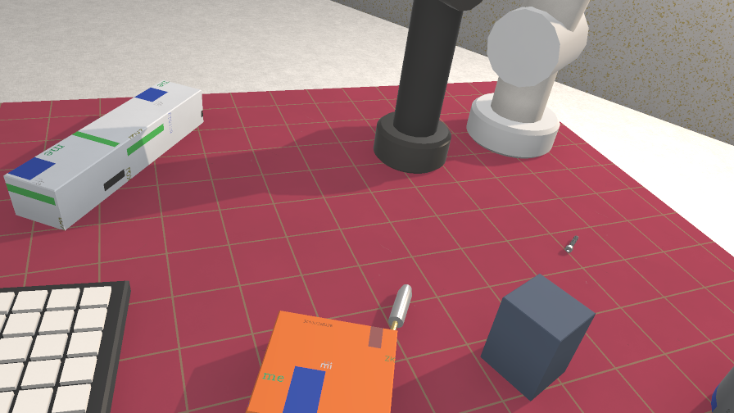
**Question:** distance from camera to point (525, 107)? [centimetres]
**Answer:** Approx. 58.9 centimeters

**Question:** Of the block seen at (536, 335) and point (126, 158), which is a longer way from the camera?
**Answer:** Point (126, 158)

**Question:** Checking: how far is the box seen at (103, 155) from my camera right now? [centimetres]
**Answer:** Approx. 44.5 centimeters

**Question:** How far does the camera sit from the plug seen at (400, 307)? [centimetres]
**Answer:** Approx. 38.7 centimeters

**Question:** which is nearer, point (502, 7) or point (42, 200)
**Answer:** Point (42, 200)

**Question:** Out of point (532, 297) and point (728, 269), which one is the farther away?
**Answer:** Point (728, 269)

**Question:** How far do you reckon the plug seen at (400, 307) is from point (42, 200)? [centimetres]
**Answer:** Approx. 27.9 centimeters

